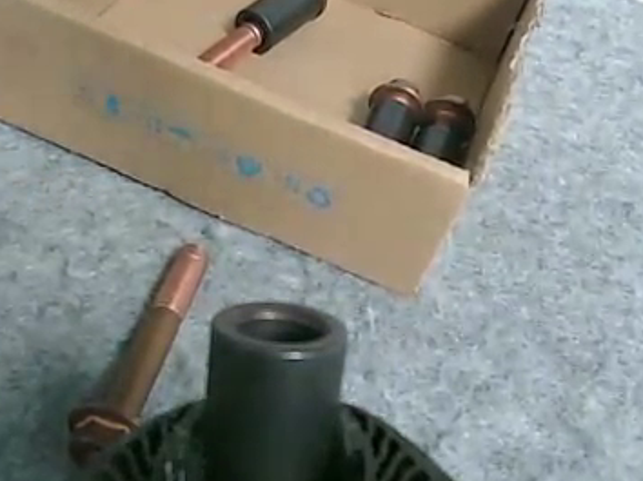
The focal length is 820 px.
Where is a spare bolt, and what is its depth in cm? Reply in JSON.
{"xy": [138, 360], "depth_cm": 21.1}
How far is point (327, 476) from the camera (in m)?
0.122
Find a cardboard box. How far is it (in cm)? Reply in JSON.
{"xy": [217, 142], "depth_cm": 23.7}
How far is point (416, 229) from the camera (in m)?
0.234
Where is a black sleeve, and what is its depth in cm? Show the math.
Pixel: (276, 376)
Endpoints: (196, 433), (333, 451)
Apparent span = sqrt((333 - 196)^2 + (451 - 433)^2) = 138 px
Physical span ≈ 2.0 cm
Distance = focal length * physical span / apparent span = 820 * 2.0 / 138 = 11.9 cm
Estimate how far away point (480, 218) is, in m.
0.286
